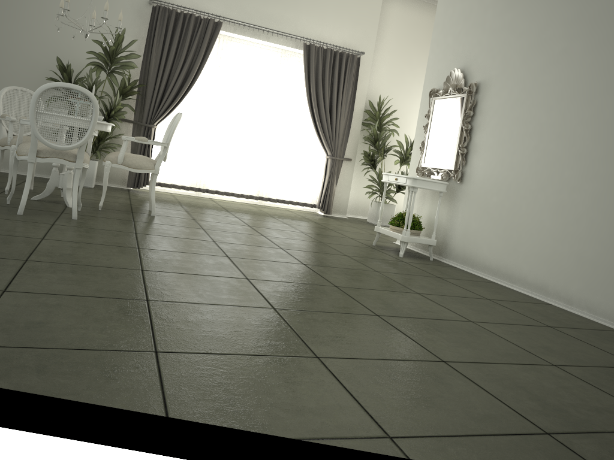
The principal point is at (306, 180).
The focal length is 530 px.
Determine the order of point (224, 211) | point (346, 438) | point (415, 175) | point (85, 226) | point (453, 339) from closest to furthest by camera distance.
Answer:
1. point (346, 438)
2. point (453, 339)
3. point (85, 226)
4. point (415, 175)
5. point (224, 211)

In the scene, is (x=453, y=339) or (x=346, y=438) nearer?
(x=346, y=438)

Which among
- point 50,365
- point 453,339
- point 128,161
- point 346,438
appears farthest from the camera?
point 128,161

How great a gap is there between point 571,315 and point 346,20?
6001 millimetres

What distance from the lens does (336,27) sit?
8.40 metres

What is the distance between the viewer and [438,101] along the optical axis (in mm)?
5814

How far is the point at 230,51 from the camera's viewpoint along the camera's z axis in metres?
7.80

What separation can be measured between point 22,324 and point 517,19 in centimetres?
467

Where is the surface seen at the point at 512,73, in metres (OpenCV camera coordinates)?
(1.88, -0.98, 4.85)

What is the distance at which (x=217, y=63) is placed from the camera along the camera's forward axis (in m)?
7.75

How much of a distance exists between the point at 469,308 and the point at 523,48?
8.51 feet

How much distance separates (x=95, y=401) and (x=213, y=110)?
6.63 meters

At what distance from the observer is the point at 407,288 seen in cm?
369

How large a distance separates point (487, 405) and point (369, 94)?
7.49 meters

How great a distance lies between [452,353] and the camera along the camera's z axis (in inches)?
94.6

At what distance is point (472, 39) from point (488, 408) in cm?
443

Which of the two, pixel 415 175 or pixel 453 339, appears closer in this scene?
pixel 453 339

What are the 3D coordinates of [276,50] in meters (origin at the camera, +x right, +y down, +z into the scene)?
(-0.46, -1.97, 8.04)

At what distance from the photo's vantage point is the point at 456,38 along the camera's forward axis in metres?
5.77

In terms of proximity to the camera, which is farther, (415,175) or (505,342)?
(415,175)

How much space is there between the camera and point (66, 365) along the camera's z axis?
1632mm

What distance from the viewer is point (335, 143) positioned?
8249mm

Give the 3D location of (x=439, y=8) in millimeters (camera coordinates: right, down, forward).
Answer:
(1551, -2010, 6183)
